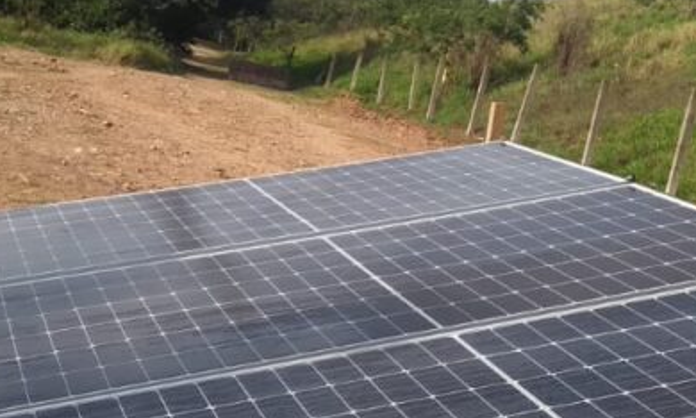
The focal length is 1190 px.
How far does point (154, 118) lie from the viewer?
2655 centimetres

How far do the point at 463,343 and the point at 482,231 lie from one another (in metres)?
1.99

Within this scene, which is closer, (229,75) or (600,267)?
(600,267)

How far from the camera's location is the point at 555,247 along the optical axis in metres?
7.03

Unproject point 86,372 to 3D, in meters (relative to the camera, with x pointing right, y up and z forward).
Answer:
(-1.23, -0.77, 5.65)

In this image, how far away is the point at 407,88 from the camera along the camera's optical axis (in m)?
39.2

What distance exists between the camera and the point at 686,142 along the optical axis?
19.6 metres

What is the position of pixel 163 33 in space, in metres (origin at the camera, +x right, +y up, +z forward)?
(-7.81, 7.44, 51.26)

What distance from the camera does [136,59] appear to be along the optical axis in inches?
1596

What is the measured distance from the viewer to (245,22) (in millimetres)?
62420

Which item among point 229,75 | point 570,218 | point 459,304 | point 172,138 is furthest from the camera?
point 229,75

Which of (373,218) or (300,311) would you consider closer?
(300,311)

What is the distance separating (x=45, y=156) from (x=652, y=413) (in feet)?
52.8

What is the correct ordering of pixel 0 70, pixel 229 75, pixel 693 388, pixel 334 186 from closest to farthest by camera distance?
pixel 693 388, pixel 334 186, pixel 0 70, pixel 229 75

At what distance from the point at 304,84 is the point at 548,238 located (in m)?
42.2

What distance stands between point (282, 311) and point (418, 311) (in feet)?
2.43

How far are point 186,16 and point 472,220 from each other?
45.8 meters

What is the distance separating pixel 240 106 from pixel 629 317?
26658 mm

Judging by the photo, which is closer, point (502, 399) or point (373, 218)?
point (502, 399)

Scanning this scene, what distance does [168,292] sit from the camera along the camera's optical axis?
682 cm

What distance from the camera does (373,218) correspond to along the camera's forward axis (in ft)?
26.6

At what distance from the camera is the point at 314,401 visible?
5.13m

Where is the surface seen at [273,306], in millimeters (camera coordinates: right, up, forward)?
(-397, -528, 6435)
